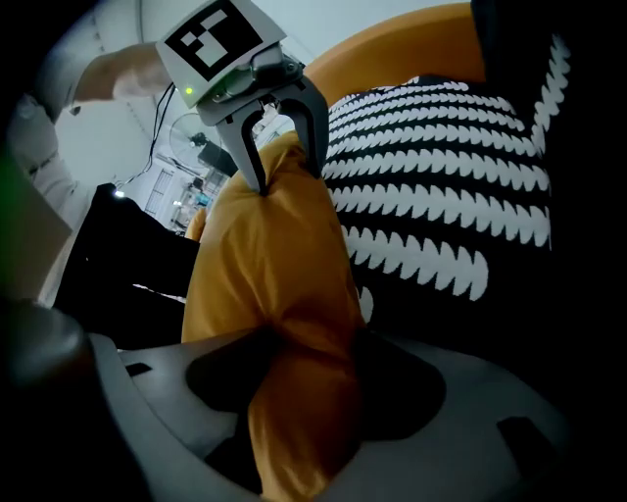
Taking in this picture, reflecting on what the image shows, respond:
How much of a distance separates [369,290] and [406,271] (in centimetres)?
4.2

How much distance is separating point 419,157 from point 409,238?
0.121m

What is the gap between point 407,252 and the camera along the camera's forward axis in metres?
0.136

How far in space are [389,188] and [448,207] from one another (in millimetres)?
74

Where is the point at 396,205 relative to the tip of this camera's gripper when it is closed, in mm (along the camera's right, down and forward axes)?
(105, -112, 50)

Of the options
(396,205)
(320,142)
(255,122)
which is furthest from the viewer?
(396,205)

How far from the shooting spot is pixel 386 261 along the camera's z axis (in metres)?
0.147

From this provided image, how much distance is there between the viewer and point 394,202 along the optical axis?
159mm

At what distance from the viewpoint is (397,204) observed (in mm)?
156

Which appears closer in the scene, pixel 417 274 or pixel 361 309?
pixel 417 274

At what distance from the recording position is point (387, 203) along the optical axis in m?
0.165

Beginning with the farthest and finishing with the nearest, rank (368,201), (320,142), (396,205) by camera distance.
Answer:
(368,201), (396,205), (320,142)

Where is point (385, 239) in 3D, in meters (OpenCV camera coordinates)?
(0.080, -0.017, 0.154)

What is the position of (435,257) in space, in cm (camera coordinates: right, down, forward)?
(11.8, 0.2, 11.9)

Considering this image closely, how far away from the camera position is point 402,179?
0.159 m

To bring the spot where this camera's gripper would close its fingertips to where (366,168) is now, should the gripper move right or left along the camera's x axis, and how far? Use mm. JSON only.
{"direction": "right", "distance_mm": 90}

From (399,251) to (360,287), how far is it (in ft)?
0.188

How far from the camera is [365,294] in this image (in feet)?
0.492

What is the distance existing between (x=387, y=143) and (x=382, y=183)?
0.088 m

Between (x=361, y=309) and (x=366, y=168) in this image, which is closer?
(x=361, y=309)

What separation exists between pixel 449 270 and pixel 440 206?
0.069m

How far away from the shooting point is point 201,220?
101.4 cm

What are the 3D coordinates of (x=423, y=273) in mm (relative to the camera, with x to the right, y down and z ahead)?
(105, 17, 122)

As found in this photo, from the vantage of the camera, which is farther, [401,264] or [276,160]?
[276,160]

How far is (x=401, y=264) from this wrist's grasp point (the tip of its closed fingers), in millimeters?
110

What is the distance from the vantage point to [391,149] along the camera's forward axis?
182 mm
